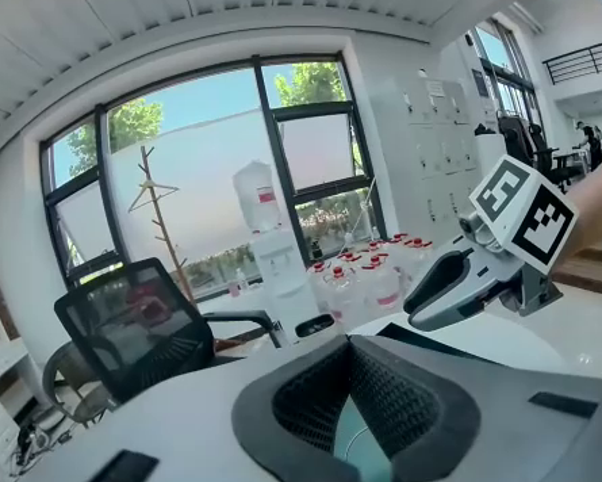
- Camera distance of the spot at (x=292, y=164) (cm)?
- ~224.0 centimetres
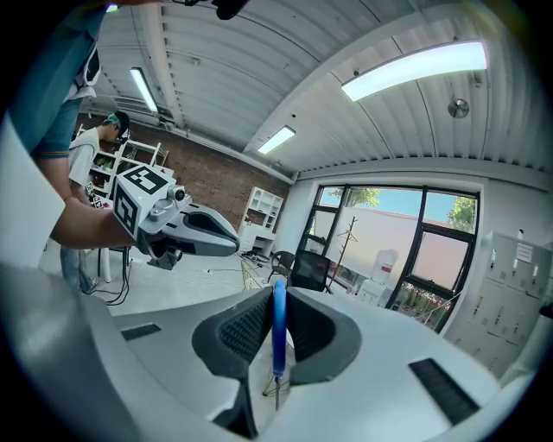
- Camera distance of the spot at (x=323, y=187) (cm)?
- ~410.4 centimetres
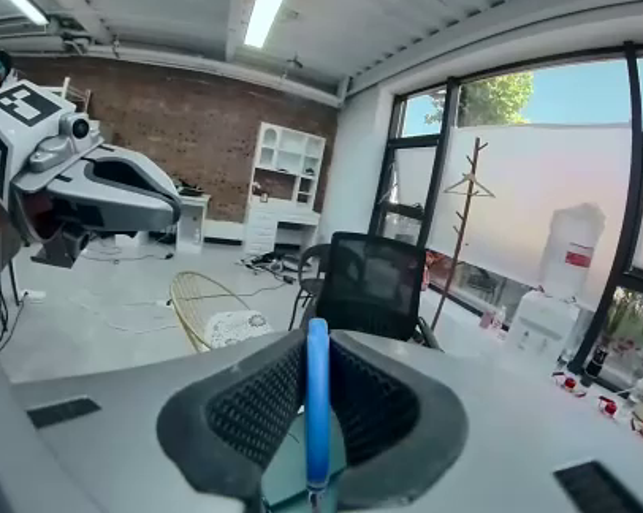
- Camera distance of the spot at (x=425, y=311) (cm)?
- ~231.3 centimetres
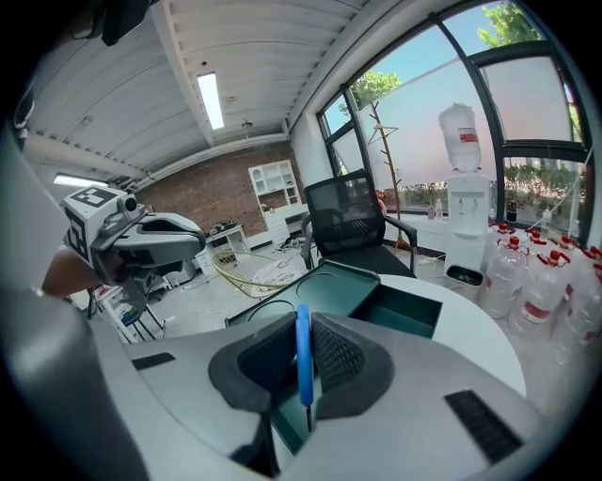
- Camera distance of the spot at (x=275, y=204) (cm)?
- ~391.7 centimetres
